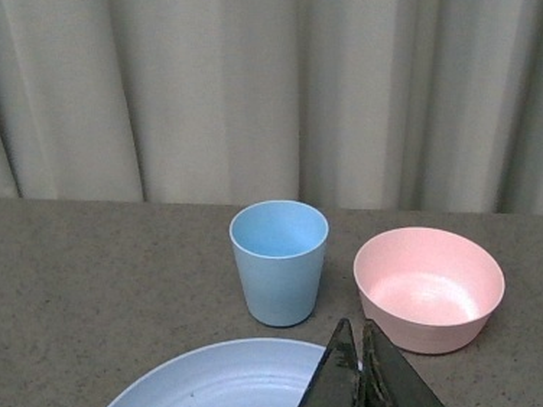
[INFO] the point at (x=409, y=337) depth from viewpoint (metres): 0.433
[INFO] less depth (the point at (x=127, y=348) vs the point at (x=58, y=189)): point at (x=127, y=348)
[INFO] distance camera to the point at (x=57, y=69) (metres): 0.550
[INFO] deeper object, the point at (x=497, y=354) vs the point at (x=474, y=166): point at (x=474, y=166)
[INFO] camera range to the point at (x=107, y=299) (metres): 0.516
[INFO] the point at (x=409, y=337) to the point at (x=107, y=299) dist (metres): 0.264
